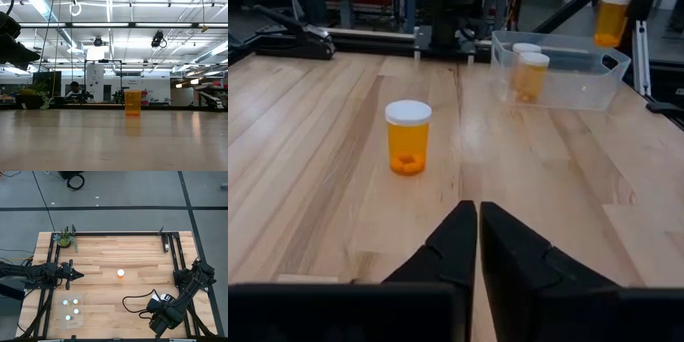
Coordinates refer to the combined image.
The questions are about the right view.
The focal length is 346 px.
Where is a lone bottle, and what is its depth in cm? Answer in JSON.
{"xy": [408, 135], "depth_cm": 34.2}
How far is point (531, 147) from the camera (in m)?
0.445
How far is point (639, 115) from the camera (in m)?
0.573
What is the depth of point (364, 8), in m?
3.064
